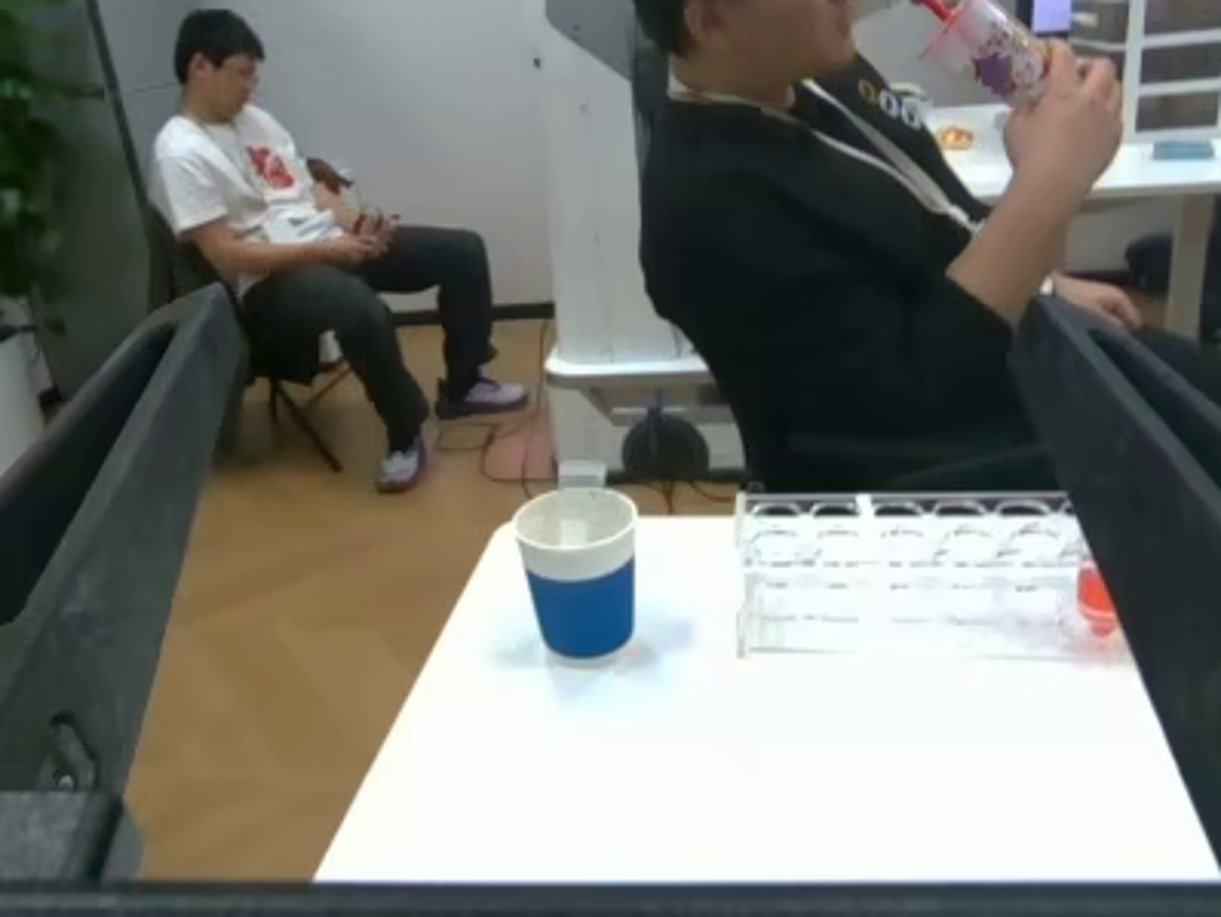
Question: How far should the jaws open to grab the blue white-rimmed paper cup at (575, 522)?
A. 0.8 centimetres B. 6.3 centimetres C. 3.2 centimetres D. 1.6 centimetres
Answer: B

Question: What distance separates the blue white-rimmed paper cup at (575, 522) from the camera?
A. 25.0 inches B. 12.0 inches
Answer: A

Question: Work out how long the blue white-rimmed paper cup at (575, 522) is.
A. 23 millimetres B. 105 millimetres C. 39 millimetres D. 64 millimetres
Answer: B

